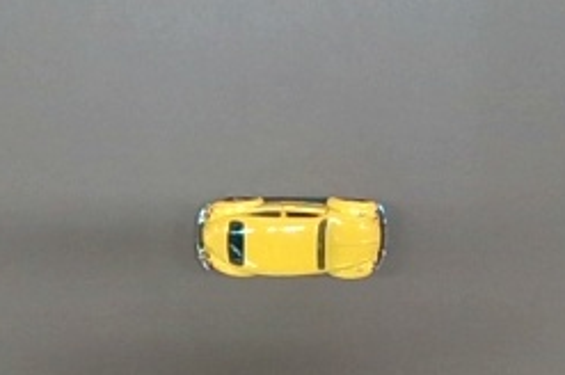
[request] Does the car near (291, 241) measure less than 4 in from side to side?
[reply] Yes.
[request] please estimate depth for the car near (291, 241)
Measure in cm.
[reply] About 50.7 cm.
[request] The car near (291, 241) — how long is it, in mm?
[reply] About 108 mm.
